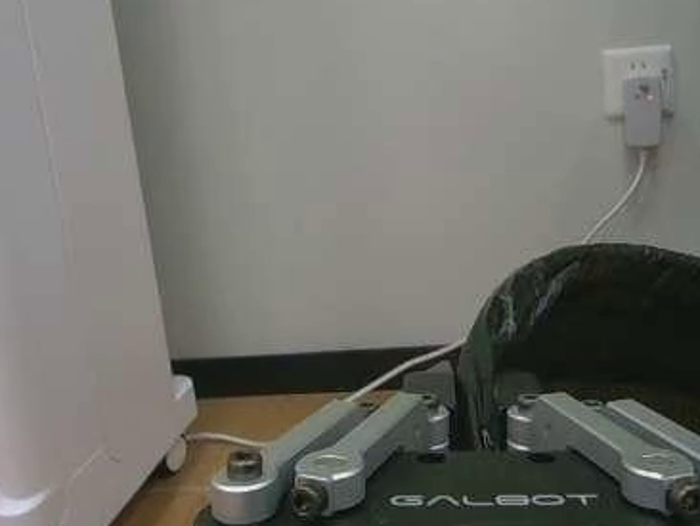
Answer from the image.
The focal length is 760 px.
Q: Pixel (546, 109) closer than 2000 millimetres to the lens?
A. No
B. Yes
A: B
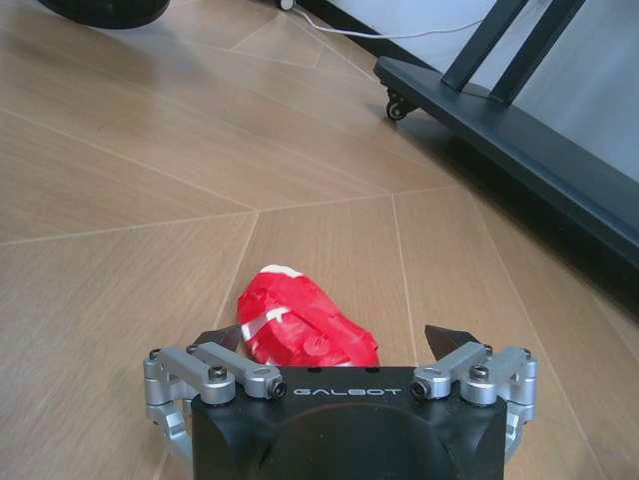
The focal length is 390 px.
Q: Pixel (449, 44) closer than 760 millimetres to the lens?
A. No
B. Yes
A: A
